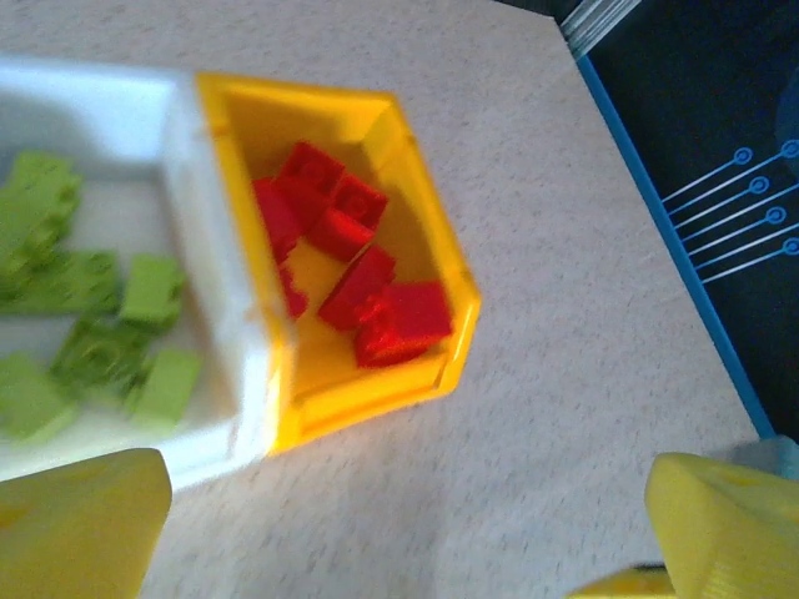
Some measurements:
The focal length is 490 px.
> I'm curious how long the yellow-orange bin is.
7.1 inches
